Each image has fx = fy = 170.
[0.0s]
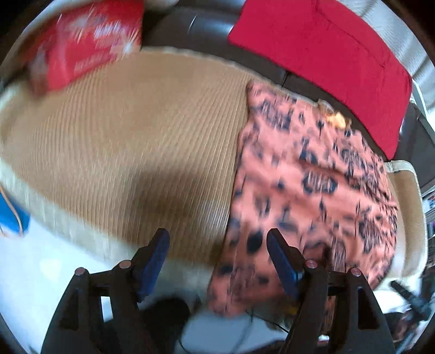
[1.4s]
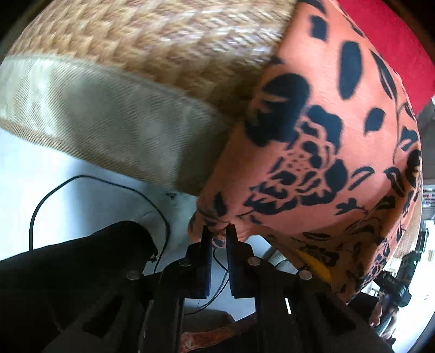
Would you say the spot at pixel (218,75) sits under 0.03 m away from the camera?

no

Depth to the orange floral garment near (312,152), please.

It's about 0.078 m away.

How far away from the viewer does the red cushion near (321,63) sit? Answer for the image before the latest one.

The depth is 0.357 m.

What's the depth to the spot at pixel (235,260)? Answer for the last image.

Approximately 0.080 m.

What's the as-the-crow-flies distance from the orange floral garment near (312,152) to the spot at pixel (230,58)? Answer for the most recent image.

I'd say 0.063 m.

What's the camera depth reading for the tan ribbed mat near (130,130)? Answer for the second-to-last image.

0.175 m.

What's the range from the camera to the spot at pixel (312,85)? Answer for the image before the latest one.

Close to 0.416 m.

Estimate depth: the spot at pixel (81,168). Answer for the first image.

0.149 m, roughly.

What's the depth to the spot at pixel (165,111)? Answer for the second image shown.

That's 0.076 m.

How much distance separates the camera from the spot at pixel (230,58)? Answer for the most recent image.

It's 0.062 m away.

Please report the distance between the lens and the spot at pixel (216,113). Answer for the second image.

Depth: 0.079 m.

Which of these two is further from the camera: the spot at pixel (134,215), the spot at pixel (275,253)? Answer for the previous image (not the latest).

I'd go with the spot at pixel (134,215).

